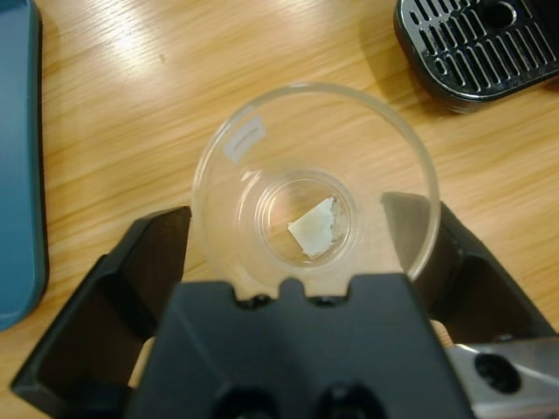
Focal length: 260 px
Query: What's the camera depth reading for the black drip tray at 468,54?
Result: 13.5 cm
